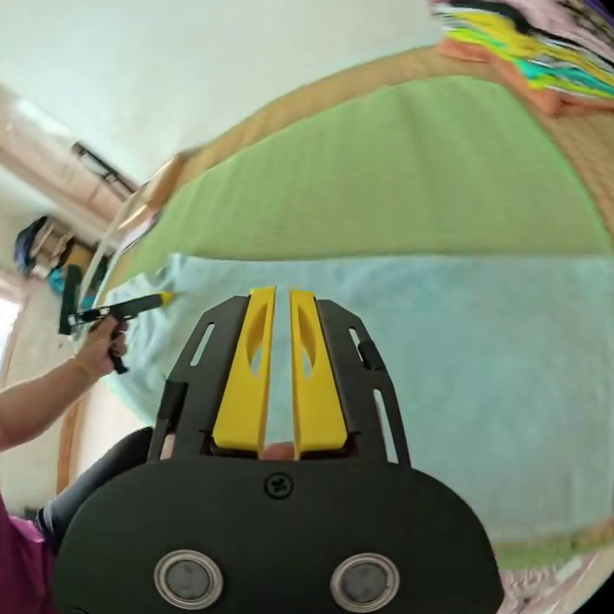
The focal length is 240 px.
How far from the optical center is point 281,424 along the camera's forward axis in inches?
11.08

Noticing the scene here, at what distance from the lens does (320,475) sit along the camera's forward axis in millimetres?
49

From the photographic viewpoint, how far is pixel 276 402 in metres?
0.295

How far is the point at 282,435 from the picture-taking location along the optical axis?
279mm
